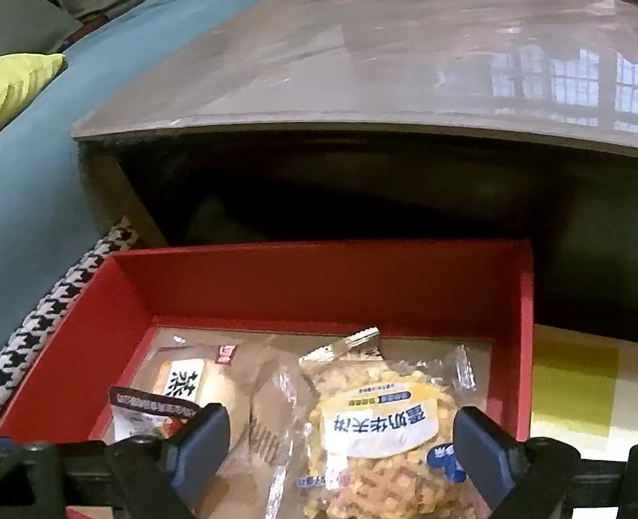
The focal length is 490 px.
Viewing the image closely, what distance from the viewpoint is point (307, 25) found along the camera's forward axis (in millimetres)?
352

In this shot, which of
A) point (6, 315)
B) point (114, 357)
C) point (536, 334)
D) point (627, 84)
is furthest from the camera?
point (114, 357)

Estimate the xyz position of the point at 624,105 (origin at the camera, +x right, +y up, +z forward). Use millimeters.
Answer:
(126, 68, 168)

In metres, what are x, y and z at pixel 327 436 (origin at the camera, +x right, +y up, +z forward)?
(0.003, -0.083, 0.220)

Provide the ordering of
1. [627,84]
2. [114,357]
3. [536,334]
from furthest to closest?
[114,357]
[536,334]
[627,84]

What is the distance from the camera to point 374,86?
229 millimetres

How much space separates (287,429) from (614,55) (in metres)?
0.275

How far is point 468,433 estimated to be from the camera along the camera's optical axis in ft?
0.363

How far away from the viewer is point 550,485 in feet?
0.229

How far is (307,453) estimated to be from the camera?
0.781ft

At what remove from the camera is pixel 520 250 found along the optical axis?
0.226 meters

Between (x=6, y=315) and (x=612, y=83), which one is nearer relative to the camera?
(x=612, y=83)

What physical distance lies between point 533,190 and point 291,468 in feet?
0.613

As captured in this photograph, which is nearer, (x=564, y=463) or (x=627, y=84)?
(x=564, y=463)

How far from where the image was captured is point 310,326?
31.8 centimetres

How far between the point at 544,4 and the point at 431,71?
148 mm

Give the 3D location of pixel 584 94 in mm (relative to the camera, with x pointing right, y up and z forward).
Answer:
(113, 74, 180)

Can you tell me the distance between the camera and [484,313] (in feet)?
0.863

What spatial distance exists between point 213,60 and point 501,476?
0.339 metres

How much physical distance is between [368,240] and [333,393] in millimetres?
85

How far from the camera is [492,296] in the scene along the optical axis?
0.253 m

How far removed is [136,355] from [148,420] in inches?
4.91

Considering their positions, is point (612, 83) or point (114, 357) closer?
point (612, 83)
